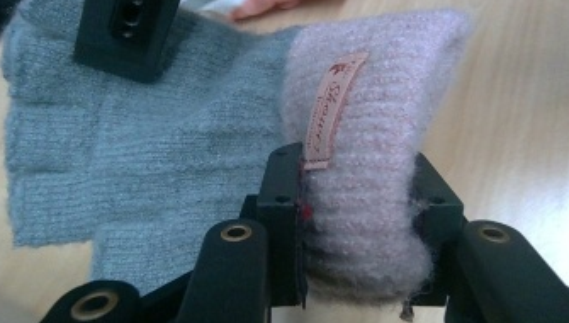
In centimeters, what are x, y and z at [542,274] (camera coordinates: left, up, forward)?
(-4.2, -1.9, 5.7)

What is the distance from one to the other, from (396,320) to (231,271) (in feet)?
0.53

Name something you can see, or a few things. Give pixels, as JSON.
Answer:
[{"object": "grey knitted fingerless glove", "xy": [119, 147]}]

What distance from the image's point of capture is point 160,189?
0.486ft

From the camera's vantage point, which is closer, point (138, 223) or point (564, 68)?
point (138, 223)

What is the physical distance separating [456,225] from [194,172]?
105 millimetres

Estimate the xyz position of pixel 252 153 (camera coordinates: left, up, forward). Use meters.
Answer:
(0.013, 0.003, 0.154)

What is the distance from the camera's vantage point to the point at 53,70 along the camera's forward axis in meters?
0.12

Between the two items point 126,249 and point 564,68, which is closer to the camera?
point 126,249

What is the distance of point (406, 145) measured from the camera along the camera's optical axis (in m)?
0.09

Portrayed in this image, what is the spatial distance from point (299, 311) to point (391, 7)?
0.776ft

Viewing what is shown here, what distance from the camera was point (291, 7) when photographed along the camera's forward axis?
32.1 centimetres

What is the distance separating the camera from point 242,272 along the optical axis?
61 millimetres

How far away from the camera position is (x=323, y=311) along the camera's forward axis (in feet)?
0.67

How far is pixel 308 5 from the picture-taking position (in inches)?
12.46

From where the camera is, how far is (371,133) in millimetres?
89

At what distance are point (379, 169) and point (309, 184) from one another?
0.02 meters

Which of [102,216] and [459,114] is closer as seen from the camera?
[102,216]
